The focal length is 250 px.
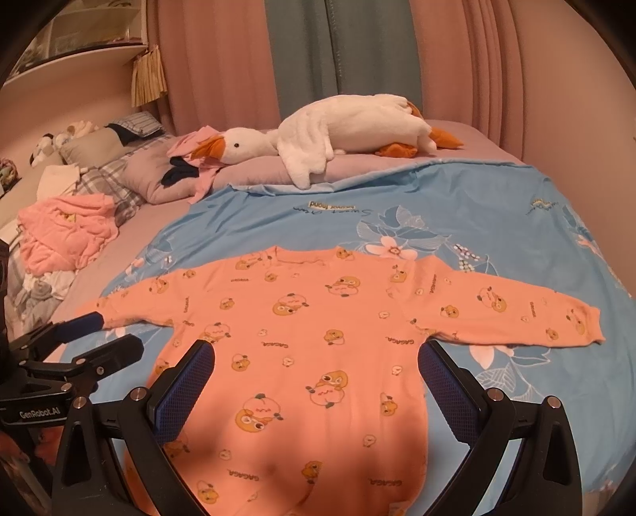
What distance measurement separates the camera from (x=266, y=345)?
29.0cm

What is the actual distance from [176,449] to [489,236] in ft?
2.005

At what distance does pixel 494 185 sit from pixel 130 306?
0.904 meters

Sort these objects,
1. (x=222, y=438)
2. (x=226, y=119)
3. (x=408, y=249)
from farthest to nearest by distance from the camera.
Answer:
(x=226, y=119) > (x=408, y=249) > (x=222, y=438)

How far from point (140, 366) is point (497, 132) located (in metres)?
1.788

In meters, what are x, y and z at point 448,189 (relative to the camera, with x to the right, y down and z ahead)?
(0.340, -0.216, 0.545)

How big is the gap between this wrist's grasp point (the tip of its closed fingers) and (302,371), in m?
0.150

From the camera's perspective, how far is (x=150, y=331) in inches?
12.86

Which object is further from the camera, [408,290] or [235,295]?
[235,295]

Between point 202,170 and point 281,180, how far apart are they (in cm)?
33.2

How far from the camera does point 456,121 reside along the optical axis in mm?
1033

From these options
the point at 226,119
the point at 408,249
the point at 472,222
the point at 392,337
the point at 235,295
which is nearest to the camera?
the point at 392,337

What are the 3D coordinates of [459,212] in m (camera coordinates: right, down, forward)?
(0.329, -0.142, 0.488)

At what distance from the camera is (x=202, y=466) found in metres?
0.171

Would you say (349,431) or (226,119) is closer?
(349,431)

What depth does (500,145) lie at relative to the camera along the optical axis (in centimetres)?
103.8

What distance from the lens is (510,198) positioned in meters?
0.478

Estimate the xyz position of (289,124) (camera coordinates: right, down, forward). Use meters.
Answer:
(-0.090, -0.483, 0.686)

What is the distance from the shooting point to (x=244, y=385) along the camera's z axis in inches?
9.70

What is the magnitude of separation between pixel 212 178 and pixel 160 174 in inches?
11.40

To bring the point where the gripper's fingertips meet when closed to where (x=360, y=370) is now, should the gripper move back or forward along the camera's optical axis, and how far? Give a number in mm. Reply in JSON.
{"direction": "forward", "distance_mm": 120}

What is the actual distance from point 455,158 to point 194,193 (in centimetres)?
85.9

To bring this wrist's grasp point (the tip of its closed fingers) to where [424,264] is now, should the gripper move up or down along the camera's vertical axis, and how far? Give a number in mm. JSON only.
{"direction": "up", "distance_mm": 50}

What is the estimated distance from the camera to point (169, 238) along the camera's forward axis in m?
0.536

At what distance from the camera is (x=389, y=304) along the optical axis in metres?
0.315

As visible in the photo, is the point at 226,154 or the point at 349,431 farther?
the point at 226,154

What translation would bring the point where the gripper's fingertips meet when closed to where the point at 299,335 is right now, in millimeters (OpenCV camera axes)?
(-23, 41, 169)
